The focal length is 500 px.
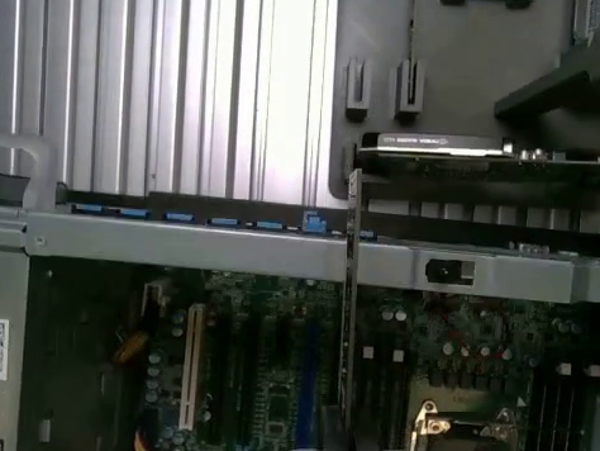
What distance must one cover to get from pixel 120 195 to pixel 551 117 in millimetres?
320

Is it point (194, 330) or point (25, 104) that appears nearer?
point (194, 330)

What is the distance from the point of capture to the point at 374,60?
358mm

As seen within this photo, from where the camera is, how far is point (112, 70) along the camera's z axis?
1.217ft

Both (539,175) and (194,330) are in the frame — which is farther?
(194,330)

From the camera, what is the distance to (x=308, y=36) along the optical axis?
1.214 feet

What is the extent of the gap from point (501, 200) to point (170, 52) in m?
0.268

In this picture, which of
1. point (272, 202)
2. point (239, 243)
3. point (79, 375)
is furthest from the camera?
point (272, 202)

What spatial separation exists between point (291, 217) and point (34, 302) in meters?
0.184

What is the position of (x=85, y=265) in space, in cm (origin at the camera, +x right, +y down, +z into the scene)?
(-11.2, 2.1, 25.9)

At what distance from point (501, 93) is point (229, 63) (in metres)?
0.199

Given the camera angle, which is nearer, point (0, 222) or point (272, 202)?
point (0, 222)

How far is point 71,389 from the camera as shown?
0.257 metres

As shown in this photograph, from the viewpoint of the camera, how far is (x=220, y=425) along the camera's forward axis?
1.170 feet

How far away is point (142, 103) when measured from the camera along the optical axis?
37.1 centimetres

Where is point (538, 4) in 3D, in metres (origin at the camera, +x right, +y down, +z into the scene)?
(0.171, -0.158, 0.354)

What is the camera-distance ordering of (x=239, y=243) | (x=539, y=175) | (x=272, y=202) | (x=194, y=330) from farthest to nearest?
(x=272, y=202) > (x=194, y=330) > (x=539, y=175) > (x=239, y=243)

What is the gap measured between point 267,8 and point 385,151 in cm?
16.0

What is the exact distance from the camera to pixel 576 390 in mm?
349

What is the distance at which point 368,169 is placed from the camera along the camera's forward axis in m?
0.327

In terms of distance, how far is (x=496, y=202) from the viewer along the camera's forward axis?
1.200 ft

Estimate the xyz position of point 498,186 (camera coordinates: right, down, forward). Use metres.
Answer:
(0.145, -0.028, 0.362)

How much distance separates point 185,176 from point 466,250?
0.226 m
